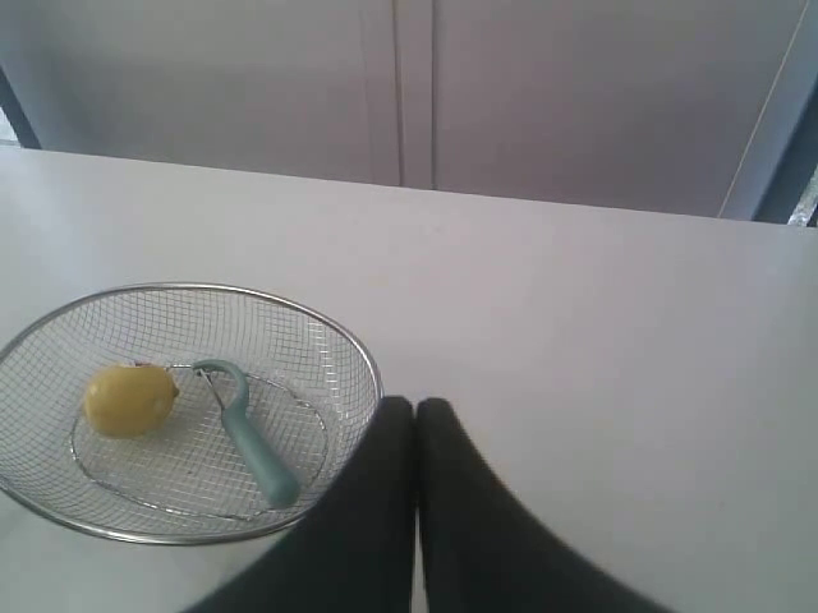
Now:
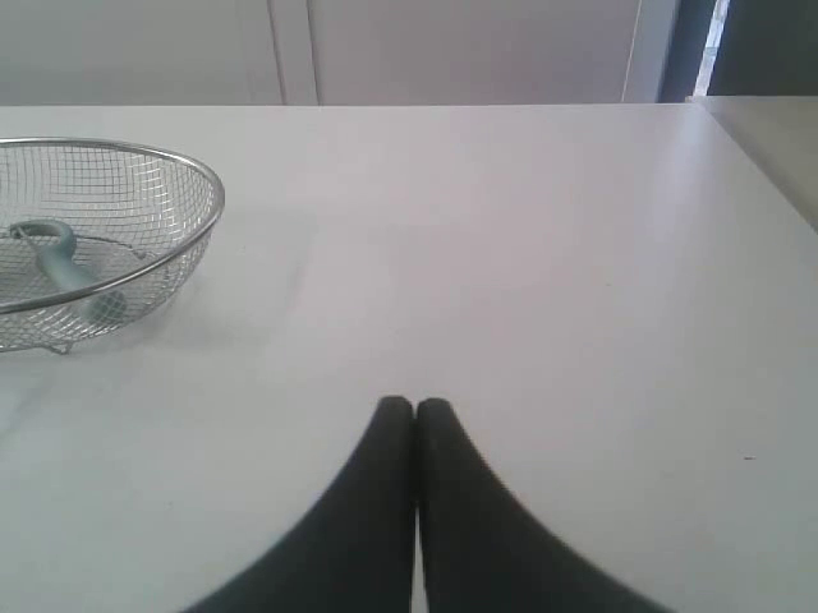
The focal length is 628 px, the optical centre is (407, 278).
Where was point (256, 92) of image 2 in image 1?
[375, 103]
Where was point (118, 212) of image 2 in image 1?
[282, 357]
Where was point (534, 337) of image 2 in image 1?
[655, 569]
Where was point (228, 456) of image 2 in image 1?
out of view
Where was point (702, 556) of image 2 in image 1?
out of view
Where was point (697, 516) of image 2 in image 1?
out of view
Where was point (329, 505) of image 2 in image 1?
on the gripper
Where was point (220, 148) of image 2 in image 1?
[360, 253]
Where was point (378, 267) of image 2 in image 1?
[511, 448]
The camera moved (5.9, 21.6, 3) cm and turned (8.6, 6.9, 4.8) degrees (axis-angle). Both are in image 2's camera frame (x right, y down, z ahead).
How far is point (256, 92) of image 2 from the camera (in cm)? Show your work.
Match in image 1: (375, 103)
Lens distortion: small
Corrected for the turn = (375, 103) rotated by (-8.6, -6.9, -4.8) degrees = (290, 206)
Shift in y = 206 - 92 = 114 px
Pixels from centre = 206 - 278 = -72 px
Depth = (focal length * move down - pixels from centre * move ahead) / shift = (628 * 21.6 - (-72) * 3) / 114 = (13564.8 - (-216)) / 114 = 13780.8 / 114 = 120.9 cm
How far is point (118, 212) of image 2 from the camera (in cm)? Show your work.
Match in image 1: (282, 357)
Lens distortion: small
Corrected for the turn = (282, 357) rotated by (-8.6, -6.9, -4.8) degrees = (207, 474)
Shift in y = 474 - 212 = 262 px
Pixels from centre = 474 - 278 = 196 px
Depth = (focal length * move down - pixels from centre * move ahead) / shift = (628 * 21.6 - 196 * 3) / 262 = (13564.8 - 588) / 262 = 12976.8 / 262 = 49.5 cm
